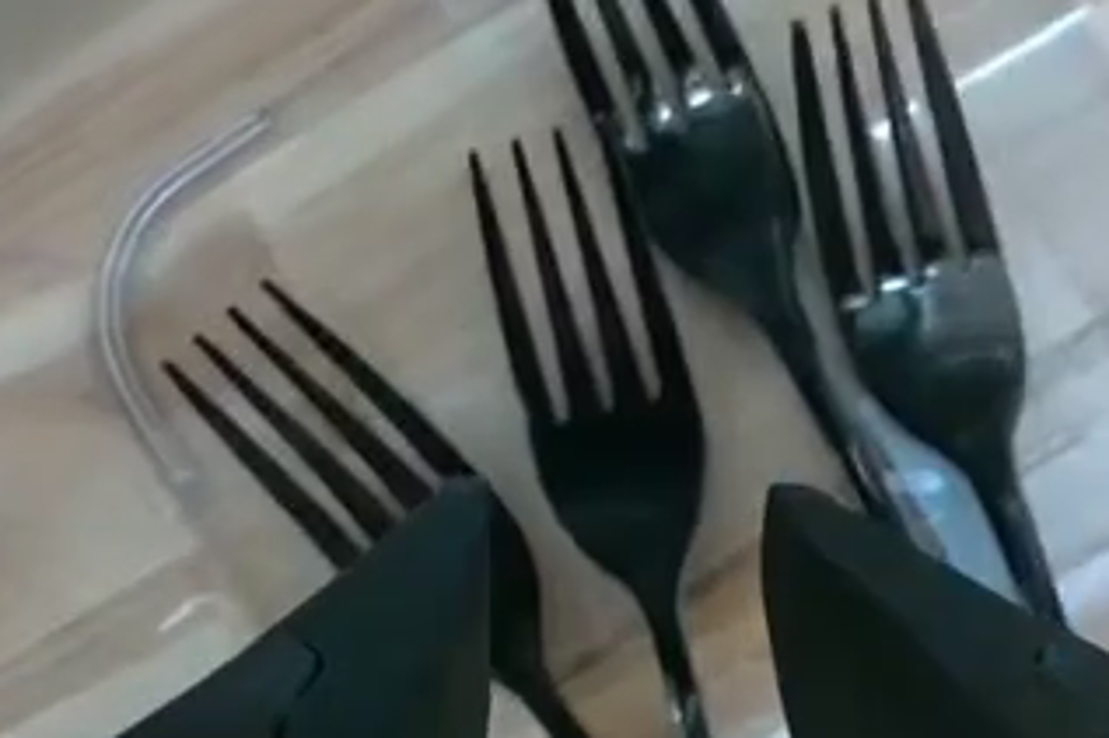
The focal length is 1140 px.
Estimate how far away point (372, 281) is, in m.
0.165
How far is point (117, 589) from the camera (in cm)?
16.7
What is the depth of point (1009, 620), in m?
0.076
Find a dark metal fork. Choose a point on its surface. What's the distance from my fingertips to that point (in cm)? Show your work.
Where the fingertips would meet: at (632, 530), depth ≈ 11.0 cm
Dark metal fork: at (925, 288), depth ≈ 15.6 cm
Ahead = object depth − fingertip depth = 15.6 − 11.0 = 4.6 cm
Right of the fingertips ≈ 4.5 cm
Down from the fingertips ≈ -2.5 cm
Straight-line distance = √(ahead² + right² + down²) = √(4.6² + 4.5² + (-2.5)²) = 6.9 cm
